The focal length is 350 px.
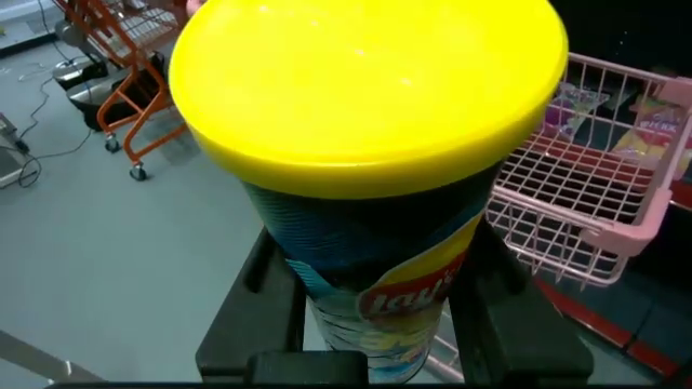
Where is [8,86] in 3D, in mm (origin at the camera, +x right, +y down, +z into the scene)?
(-2838, -974, 2891)

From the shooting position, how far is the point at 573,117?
28.42 inches

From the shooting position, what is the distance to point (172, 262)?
50.61 inches

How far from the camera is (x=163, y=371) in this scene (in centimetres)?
100.8

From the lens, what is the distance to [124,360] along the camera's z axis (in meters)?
1.05

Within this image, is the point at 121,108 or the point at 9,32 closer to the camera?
the point at 121,108

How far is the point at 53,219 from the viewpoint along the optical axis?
61.99 inches

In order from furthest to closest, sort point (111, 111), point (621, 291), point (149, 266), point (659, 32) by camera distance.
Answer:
1. point (111, 111)
2. point (149, 266)
3. point (621, 291)
4. point (659, 32)

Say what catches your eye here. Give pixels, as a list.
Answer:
- chip canister (377, 275)
- yellow lid (368, 97)

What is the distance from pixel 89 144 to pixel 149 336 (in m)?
1.45

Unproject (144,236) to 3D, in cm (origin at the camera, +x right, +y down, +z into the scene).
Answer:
(-82.3, 13.2, 140.3)

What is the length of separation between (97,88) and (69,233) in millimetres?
950

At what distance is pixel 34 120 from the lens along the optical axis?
2.35 meters

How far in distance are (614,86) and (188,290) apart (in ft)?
4.36

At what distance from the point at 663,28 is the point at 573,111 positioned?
10.06 inches

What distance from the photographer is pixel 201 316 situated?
1.11m

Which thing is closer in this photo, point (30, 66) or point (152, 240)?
point (152, 240)

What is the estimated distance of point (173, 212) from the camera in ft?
4.82
